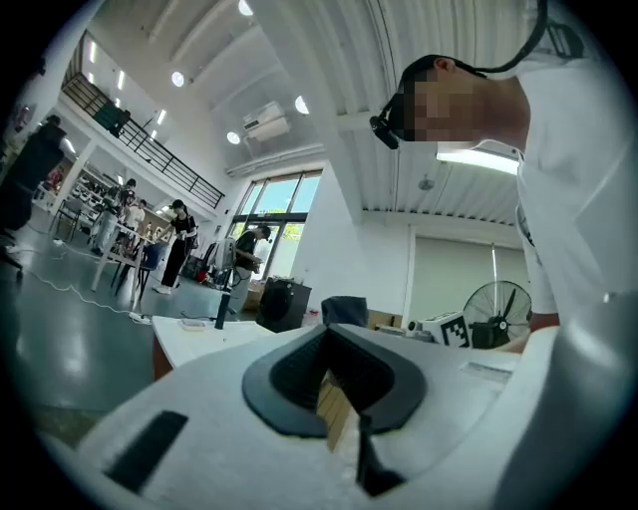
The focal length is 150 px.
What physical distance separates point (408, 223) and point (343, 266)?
153.7 cm

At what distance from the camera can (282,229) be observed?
417.1 cm

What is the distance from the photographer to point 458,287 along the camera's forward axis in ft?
6.953

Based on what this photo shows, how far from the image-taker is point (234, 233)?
16.203 ft

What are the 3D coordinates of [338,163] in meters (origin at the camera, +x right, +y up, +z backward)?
(0.219, 1.157, -1.779)

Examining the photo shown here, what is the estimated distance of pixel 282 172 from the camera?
5.000 metres

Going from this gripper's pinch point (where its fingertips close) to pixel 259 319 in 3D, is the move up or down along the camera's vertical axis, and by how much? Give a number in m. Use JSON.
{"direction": "down", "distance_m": 0.992}

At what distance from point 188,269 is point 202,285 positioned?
3.973ft

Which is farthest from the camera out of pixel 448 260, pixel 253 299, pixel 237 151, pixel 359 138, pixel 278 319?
pixel 237 151

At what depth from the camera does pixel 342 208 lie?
3360 millimetres

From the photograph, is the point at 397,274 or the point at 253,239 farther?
the point at 397,274

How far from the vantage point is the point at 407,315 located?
2.142 metres

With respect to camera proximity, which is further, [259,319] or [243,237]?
[259,319]

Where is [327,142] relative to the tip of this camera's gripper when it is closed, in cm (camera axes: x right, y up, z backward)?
(6.1, 132.8, -140.3)

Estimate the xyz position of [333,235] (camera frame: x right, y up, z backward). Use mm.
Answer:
(257, 371, -3211)

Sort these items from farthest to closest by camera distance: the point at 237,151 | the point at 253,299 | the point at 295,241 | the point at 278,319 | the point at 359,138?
1. the point at 237,151
2. the point at 295,241
3. the point at 253,299
4. the point at 278,319
5. the point at 359,138

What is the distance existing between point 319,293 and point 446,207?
2885 millimetres

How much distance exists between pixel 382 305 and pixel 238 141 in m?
6.599

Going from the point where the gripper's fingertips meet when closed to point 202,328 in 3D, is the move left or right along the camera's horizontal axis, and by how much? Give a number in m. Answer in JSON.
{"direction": "left", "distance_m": 0.551}

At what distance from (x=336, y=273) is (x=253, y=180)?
5.469 meters

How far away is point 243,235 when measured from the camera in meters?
1.804

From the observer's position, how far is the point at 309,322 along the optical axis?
6.405ft

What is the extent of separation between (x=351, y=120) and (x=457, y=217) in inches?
104.83

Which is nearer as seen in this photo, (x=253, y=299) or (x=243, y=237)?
(x=243, y=237)

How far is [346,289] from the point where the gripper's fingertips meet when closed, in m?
2.731

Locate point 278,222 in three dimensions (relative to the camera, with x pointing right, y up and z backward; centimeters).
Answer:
(-127.1, 89.6, -431.4)

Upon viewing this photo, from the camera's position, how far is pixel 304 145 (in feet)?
13.674
